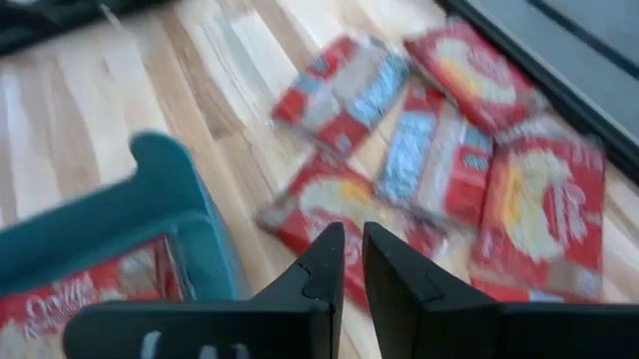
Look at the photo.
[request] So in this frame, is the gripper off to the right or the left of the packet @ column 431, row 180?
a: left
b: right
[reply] a
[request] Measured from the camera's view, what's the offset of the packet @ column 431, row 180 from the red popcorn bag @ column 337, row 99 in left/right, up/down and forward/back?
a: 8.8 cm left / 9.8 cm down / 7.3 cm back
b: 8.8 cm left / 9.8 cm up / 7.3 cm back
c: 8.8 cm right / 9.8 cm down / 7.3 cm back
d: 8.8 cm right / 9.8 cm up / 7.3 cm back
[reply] c
